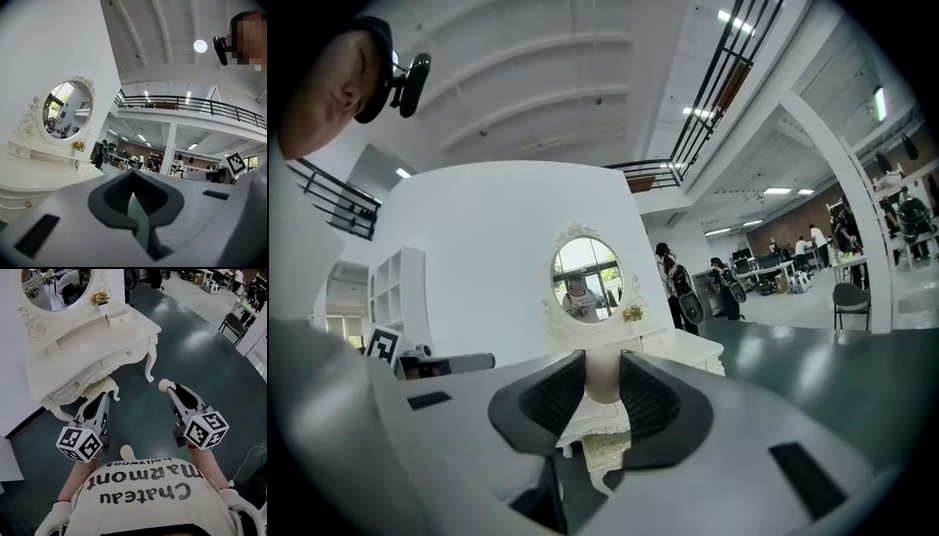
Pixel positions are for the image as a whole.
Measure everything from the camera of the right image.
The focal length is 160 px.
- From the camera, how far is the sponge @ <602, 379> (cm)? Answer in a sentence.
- It's 10.5 cm away.
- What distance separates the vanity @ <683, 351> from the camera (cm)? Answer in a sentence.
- Its depth is about 64.2 cm.
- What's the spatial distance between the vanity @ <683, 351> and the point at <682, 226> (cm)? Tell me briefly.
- ~421.3 cm
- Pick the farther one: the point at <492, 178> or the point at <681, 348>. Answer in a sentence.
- The point at <492, 178> is deeper.
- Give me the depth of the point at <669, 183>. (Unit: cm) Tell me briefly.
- Maybe 307.8 cm.
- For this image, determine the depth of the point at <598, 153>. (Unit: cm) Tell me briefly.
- 434.7 cm from the camera.
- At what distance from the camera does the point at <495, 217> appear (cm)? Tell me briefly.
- Depth: 97.5 cm.
